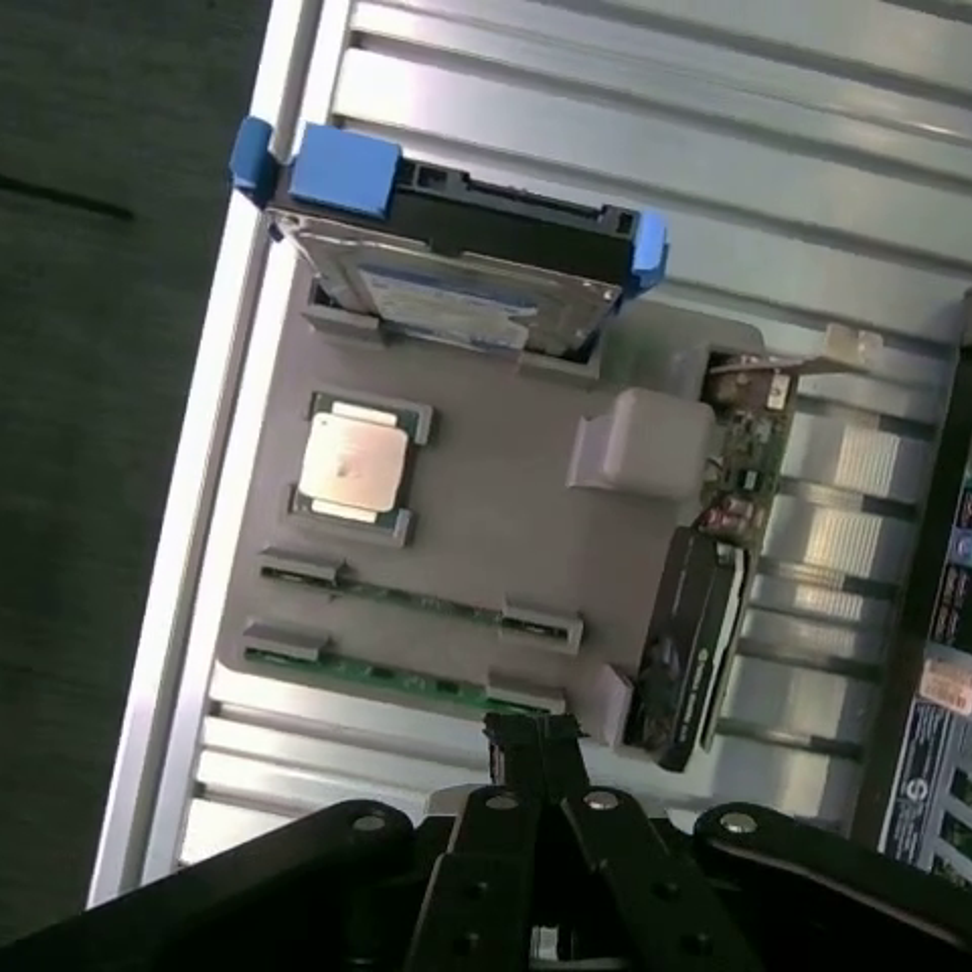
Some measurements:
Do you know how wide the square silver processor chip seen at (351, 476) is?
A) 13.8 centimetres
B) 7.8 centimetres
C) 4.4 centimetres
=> C
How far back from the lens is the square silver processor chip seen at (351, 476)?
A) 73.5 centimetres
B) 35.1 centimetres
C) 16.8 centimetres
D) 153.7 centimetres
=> B
